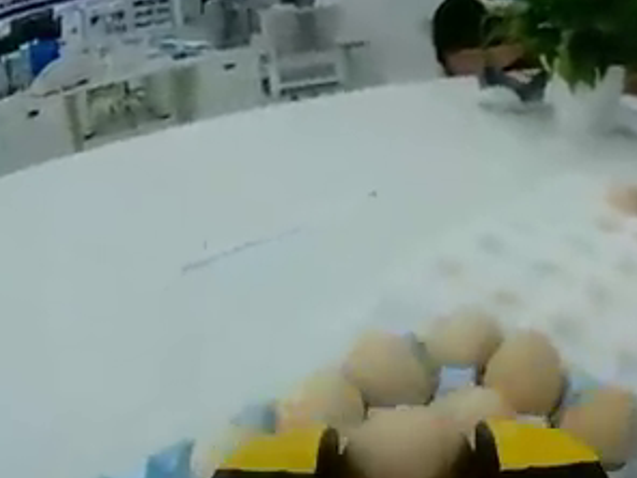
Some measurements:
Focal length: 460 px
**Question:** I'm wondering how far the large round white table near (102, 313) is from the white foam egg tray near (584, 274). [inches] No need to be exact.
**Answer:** about 16 in

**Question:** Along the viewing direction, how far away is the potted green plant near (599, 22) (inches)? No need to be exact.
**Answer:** about 23 in

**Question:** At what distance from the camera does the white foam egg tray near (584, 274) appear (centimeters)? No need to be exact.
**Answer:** about 30 cm

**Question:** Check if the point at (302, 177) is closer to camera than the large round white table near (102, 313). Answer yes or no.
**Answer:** no

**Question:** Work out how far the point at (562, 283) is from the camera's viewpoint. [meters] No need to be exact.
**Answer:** about 0.29 m

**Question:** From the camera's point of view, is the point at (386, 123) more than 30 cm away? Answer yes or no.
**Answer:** yes

